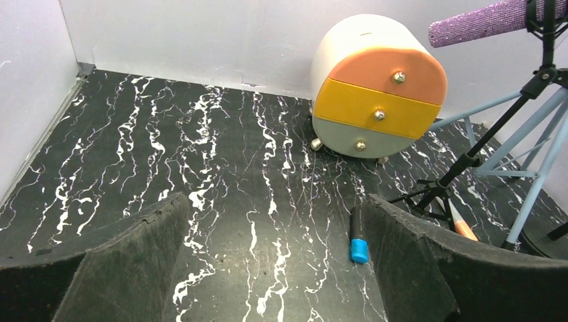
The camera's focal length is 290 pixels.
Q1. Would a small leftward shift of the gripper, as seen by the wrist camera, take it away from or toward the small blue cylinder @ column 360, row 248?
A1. Away from.

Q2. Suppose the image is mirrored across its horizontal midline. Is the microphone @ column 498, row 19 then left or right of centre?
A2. Right.

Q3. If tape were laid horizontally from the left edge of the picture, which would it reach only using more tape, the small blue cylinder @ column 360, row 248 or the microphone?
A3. The microphone.

